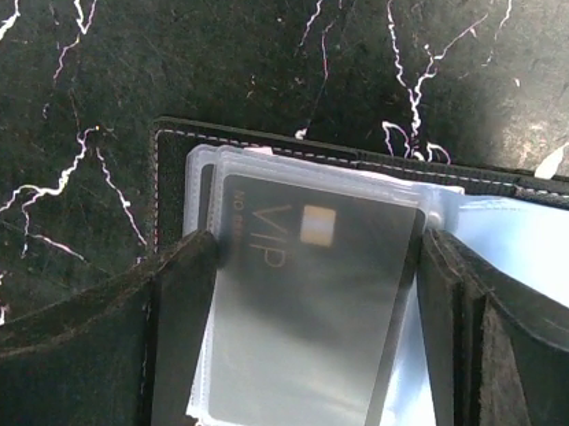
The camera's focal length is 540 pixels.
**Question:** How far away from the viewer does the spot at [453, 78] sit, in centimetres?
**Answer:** 12.9 centimetres

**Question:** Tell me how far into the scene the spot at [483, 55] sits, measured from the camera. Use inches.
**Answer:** 4.9 inches

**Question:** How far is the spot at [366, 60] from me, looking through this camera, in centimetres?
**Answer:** 13.2 centimetres

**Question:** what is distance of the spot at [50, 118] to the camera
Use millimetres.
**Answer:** 158 millimetres

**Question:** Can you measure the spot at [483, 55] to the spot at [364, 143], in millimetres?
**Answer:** 38 millimetres

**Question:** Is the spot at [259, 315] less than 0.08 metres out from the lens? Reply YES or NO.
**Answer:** NO

